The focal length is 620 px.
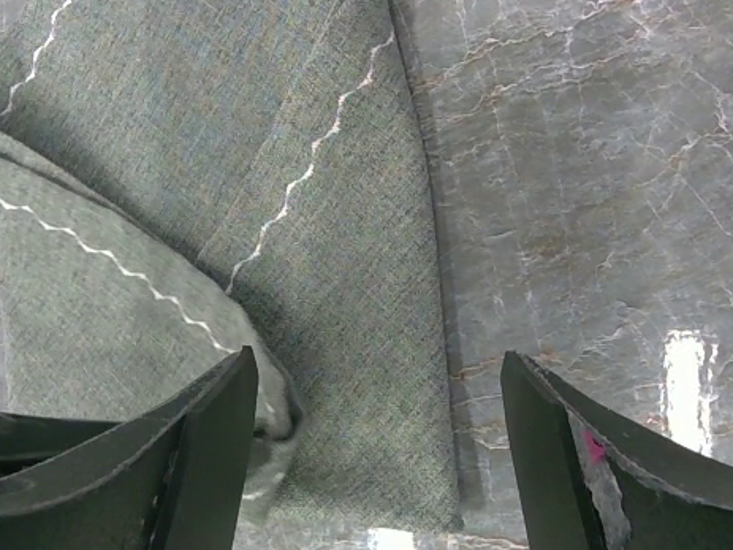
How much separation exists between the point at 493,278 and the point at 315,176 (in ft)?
0.275

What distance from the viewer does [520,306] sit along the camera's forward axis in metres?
0.238

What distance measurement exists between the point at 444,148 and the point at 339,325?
0.084 metres

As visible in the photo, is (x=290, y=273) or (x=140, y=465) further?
(x=290, y=273)

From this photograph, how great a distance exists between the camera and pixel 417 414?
0.770ft

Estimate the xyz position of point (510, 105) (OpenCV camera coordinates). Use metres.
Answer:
(0.056, -0.066, 0.241)

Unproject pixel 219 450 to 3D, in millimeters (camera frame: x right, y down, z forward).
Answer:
(-27, 33, 116)

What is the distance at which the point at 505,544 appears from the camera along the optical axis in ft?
0.784

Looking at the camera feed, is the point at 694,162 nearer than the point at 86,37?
Yes

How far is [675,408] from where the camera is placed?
21.7 cm

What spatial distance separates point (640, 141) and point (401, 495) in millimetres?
159

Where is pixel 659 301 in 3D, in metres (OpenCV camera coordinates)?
(0.106, 0.010, 0.220)

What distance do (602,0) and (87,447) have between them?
8.96 inches

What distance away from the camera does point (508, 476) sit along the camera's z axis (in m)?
0.239

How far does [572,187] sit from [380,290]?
83 mm

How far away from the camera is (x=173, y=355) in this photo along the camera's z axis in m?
0.292

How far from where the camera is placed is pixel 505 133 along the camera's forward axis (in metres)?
0.241

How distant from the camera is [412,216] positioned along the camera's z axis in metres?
0.241

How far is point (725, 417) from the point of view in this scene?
21.1cm

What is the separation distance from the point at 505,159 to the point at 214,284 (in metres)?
0.136

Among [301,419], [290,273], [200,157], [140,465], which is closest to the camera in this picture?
[140,465]

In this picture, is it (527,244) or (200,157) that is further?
(200,157)

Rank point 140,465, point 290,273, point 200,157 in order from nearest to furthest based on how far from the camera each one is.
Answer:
point 140,465, point 290,273, point 200,157
